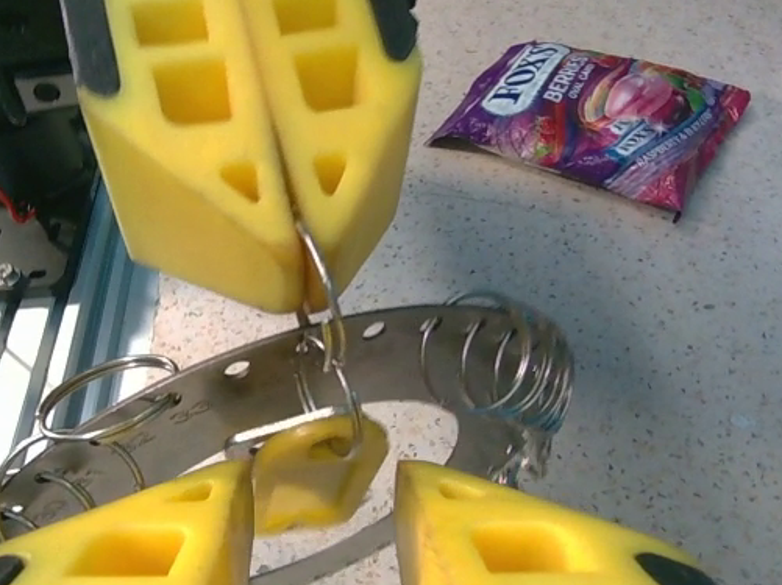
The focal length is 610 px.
### If someone wants the gripper to back off from the purple foil snack packet at pixel (632, 127), which way, left or right, should they move it in the camera's view?
Left.

### If the wrist camera were aimed at the yellow-headed key at pixel (306, 485), which way should it pan to aim at the purple foil snack packet at pixel (632, 127), left or right?
Right.

